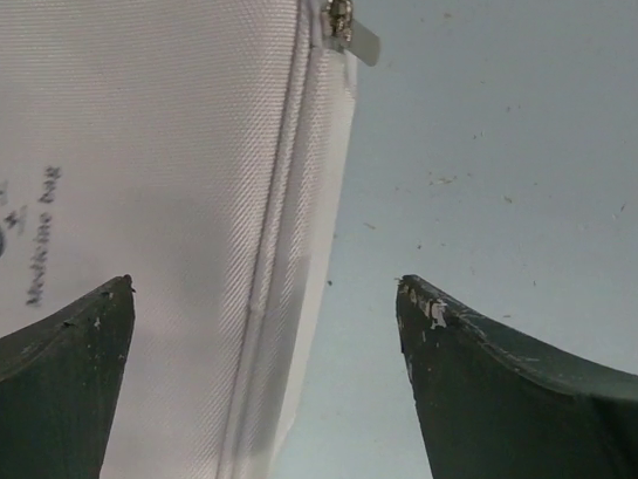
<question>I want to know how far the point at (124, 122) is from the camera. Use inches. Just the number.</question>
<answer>7</answer>
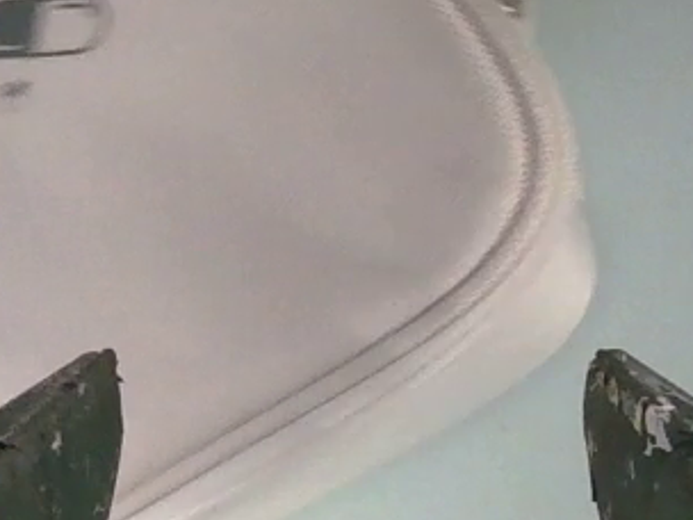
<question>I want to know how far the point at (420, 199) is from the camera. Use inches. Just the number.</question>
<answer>8</answer>
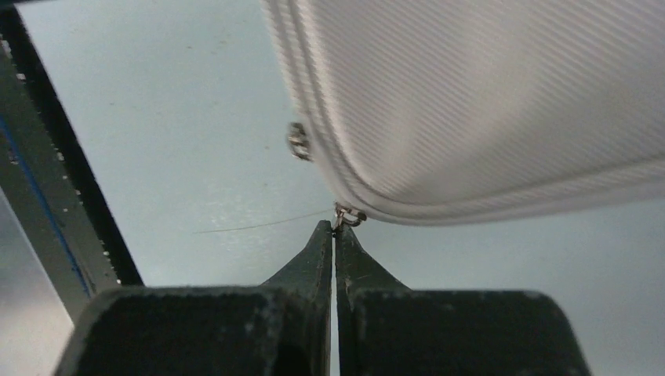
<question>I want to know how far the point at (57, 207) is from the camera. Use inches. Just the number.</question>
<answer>14</answer>
